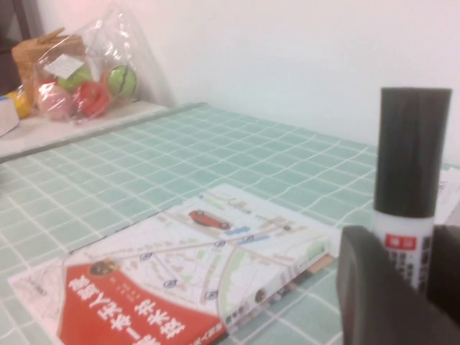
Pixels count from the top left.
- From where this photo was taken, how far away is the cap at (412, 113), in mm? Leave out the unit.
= 100
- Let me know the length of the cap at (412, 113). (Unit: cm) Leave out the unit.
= 3
